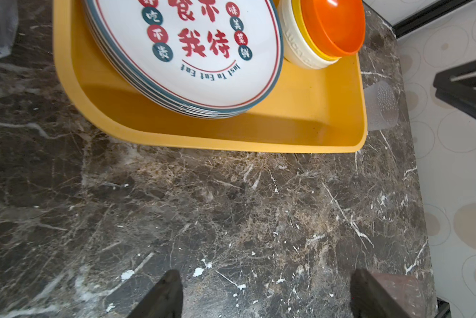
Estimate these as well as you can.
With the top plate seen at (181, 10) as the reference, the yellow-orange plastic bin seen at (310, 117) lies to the right in the picture.
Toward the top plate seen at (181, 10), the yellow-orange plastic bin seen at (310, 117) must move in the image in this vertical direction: up.
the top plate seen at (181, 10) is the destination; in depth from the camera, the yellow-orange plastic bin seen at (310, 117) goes closer
